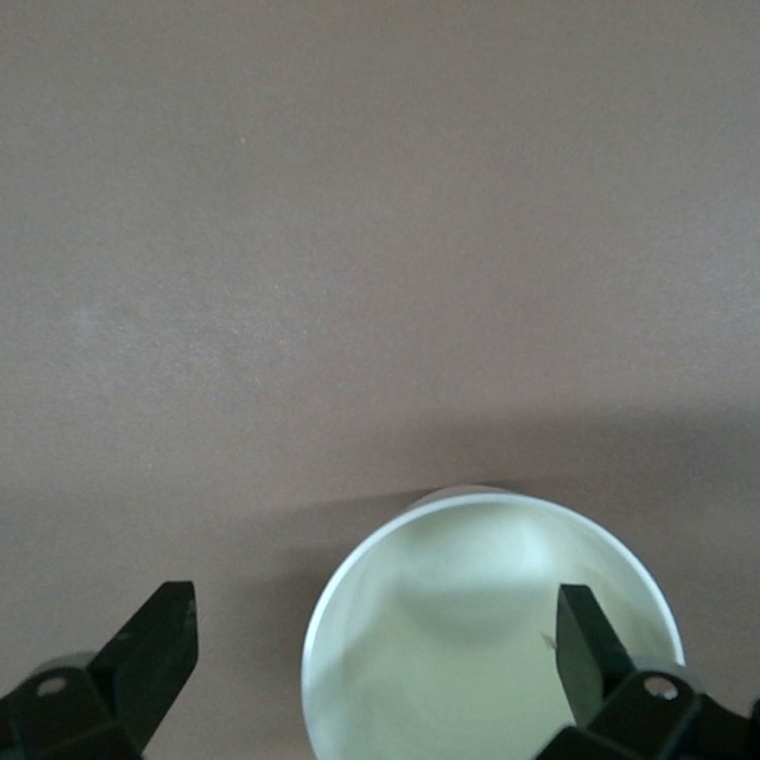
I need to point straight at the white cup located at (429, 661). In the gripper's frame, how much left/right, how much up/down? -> right: 15 mm, down: 25 mm
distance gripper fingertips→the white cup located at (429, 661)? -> approx. 38 mm
